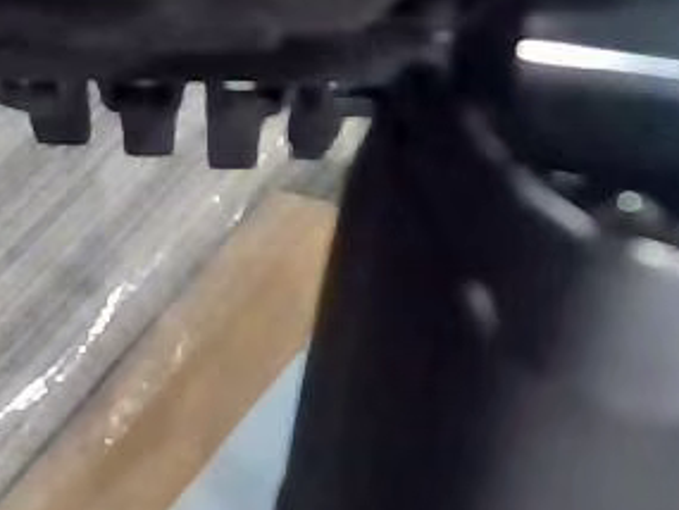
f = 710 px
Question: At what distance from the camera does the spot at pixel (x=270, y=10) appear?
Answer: 0.058m.

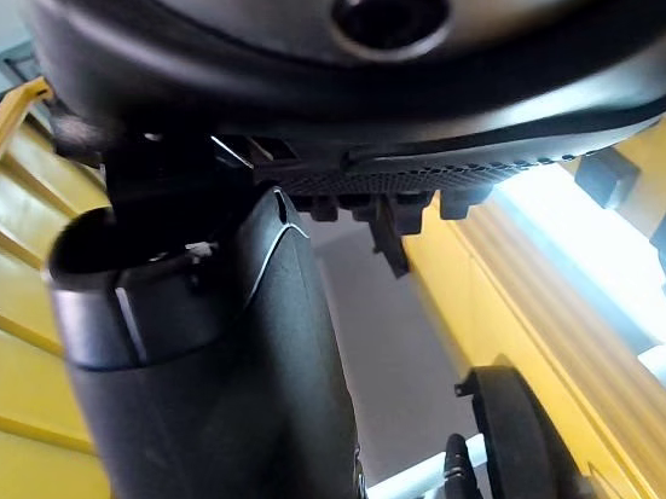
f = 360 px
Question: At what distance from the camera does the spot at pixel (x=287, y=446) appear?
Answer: 0.069m.

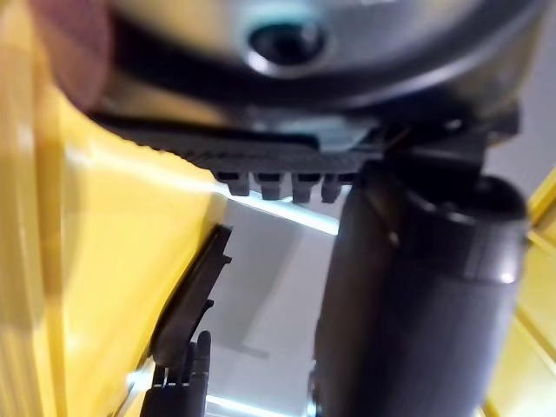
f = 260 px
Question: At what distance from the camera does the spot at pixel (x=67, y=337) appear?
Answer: 0.144m.

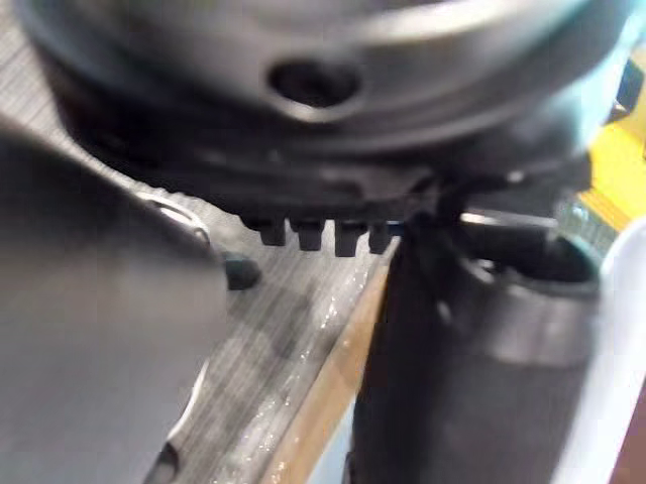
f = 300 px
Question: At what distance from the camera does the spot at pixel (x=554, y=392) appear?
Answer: 0.049m.

